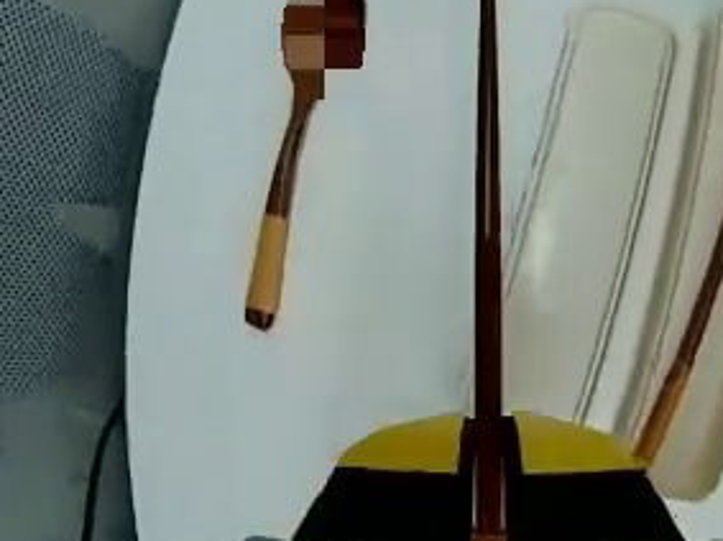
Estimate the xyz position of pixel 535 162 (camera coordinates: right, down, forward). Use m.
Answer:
(0.078, -0.049, 0.231)

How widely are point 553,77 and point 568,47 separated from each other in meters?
0.02

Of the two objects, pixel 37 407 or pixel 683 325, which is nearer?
pixel 683 325

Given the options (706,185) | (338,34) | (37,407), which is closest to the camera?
(706,185)

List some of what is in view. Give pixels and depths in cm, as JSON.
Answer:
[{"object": "light wooden cutlery case", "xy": [596, 192], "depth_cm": 22.5}, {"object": "wooden spoon", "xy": [289, 146], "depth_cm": 25.0}]

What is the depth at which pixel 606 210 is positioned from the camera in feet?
0.73

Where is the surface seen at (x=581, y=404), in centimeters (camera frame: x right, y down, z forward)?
(9.6, 6.4, 22.6)

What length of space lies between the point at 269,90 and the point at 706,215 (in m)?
0.22

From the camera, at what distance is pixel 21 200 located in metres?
0.26

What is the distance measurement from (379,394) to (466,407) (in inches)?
1.58

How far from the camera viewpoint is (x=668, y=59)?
0.21 meters

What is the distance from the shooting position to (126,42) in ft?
0.95

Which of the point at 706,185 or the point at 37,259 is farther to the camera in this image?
the point at 37,259

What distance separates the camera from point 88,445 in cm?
30.1

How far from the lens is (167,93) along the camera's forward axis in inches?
10.86

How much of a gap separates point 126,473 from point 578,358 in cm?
26.8

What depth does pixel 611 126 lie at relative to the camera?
0.22 metres

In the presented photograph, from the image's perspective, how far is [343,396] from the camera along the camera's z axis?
0.25 m
